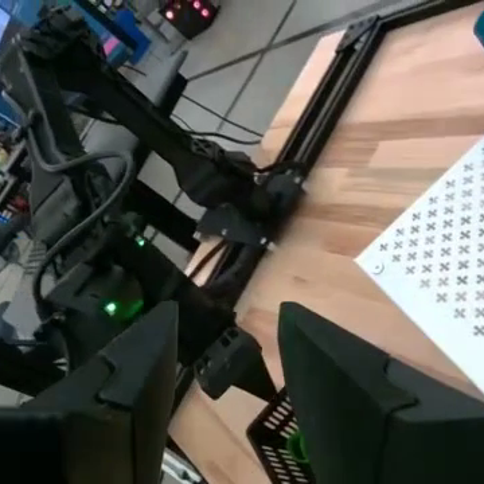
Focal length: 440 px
How far is the black basket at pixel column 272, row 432 from the end of the gripper fingers?
Options: 380mm | 759mm
380mm
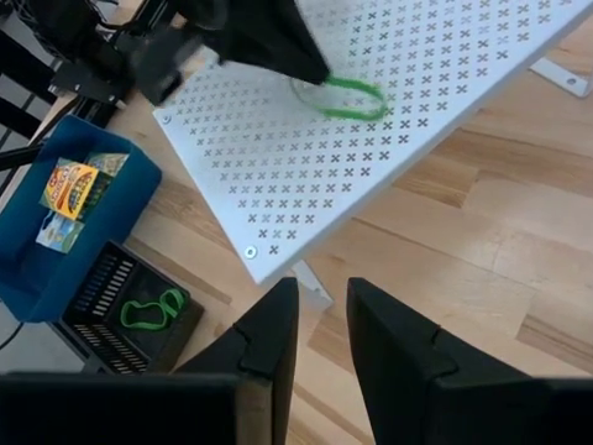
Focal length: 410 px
How far is the black basket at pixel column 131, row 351 from the end of the gripper fingers?
Options: 417mm | 290mm
417mm
